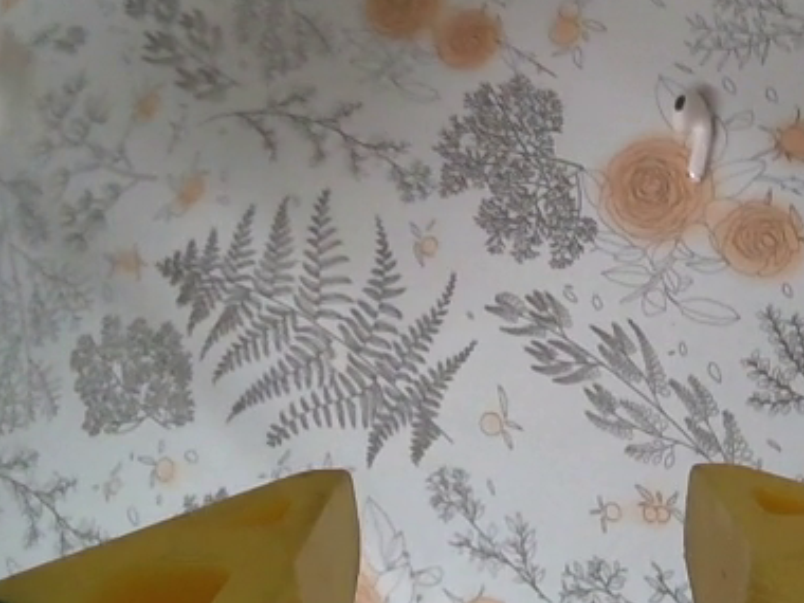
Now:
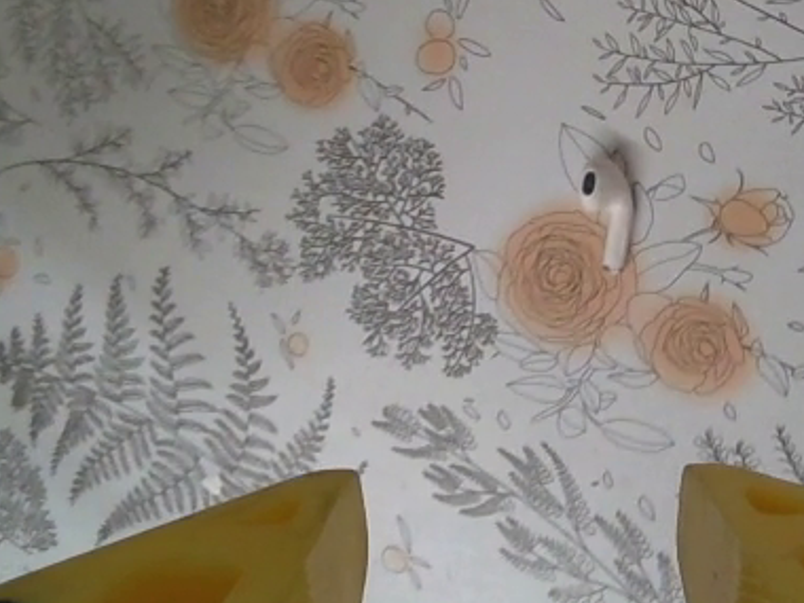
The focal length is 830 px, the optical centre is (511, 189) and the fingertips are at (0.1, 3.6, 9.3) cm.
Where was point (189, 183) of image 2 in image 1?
[356, 125]
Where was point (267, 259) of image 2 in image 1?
[413, 180]
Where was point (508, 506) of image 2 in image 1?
[595, 374]
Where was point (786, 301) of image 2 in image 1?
out of view
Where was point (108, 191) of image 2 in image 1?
[290, 133]
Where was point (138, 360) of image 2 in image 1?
[292, 263]
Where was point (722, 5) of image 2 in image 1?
out of view
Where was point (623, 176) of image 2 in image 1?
[706, 109]
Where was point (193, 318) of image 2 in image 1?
[344, 228]
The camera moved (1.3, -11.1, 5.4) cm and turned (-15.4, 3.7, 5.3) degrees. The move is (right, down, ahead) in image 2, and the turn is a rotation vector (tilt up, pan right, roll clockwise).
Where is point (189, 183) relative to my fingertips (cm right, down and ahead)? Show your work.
Same point in image 1: (356, 125)
Lens distortion: small
With the camera's turn undone = (356, 125) rotated by (15.4, -3.7, -5.3) degrees = (272, -94)
Shift in y = -94 − 183 = -277 px
Pixels from centre = -94 − 189 = -283 px
Depth = (focal length × move down − pixels from centre × move ahead) / shift = (830 × (-11.1) − (-283) × 5.4) / (-277) = (-9213 − (-1528.2)) / (-277) = -7684.8 / (-277) = 27.7 cm
Right of the camera = (x − centre x) × depth / focal length = (189 − 511) × 27.7 / 830 = -10.7 cm
Down from the camera = (y − centre y) × depth / focal length = (183 − 189) × 27.7 / 830 = -0.2 cm
From the fingertips = (right, down, depth) − fingertips = (-10.7, -0.2, 27.7) − (0.1, 3.6, 9.3) = (-10.8, -3.8, 18.4) cm
Would closing now pinch that exact spot? no
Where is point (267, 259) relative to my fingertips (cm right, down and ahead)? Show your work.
Same point in image 1: (413, 180)
Lens distortion: small
With the camera's turn undone = (413, 180) rotated by (15.4, -3.7, -5.3) degrees = (342, -38)
Shift in y = -38 − 259 = -297 px
Pixels from centre = -38 − 189 = -227 px
Depth = (focal length × move down − pixels from centre × move ahead) / shift = (830 × (-11.1) − (-227) × 5.4) / (-297) = (-9213 − (-1225.8)) / (-297) = -7987.2 / (-297) = 26.9 cm
Right of the camera = (x − centre x) × depth / focal length = (267 − 511) × 26.9 / 830 = -7.9 cm
Down from the camera = (y − centre y) × depth / focal length = (259 − 189) × 26.9 / 830 = 2.3 cm
From the fingertips = (right, down, depth) − fingertips = (-7.9, 2.3, 26.9) − (0.1, 3.6, 9.3) = (-8.0, -1.3, 17.6) cm
Would closing now pinch that exact spot? no
